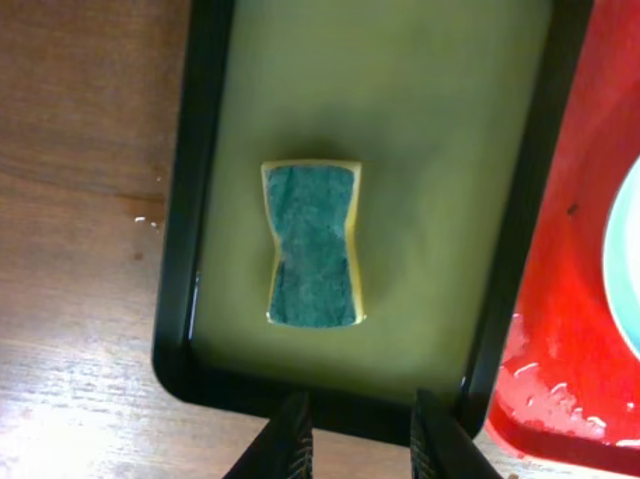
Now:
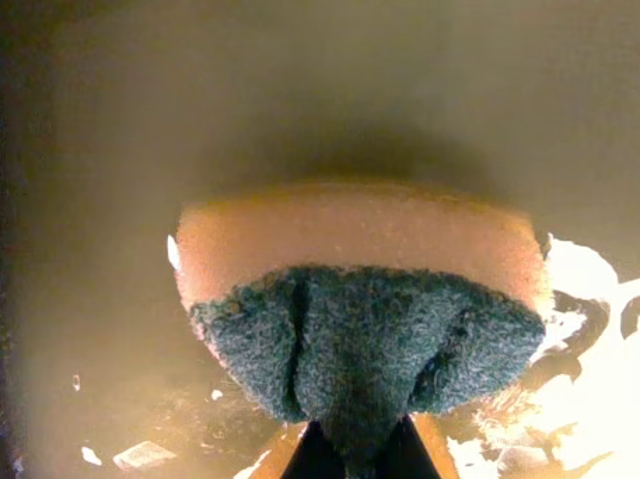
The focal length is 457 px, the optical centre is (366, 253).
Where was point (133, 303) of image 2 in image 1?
[247, 205]
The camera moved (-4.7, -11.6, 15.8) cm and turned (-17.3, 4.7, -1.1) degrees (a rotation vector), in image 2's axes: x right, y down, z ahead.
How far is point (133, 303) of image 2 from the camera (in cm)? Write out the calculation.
Same point in image 1: (247, 205)
Lens distortion: small
With the camera's turn undone = (247, 205) rotated by (17.3, -4.7, 1.1) degrees = (196, 50)
Parallax in y = 50 − 303 = -253 px
Pixels from centre = 50 − 253 = -203 px
Depth = (focal length × move down − pixels from centre × move ahead) / parallax = (457 × (-11.6) − (-203) × 15.8) / (-253) = (-5301.2 − (-3207.4)) / (-253) = -2093.8 / (-253) = 8.3 cm
